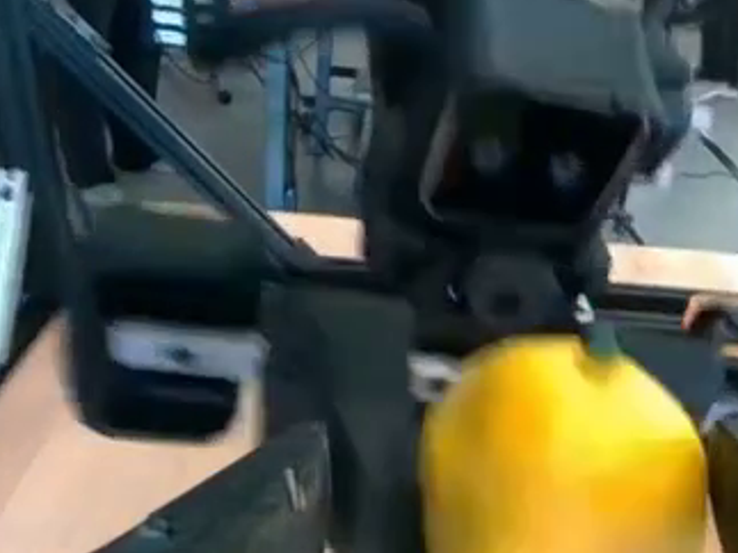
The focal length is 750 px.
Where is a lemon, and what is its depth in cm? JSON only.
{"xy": [563, 524], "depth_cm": 9.7}
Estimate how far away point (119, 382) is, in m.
0.169
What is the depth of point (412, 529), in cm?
12.1
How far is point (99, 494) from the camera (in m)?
0.429
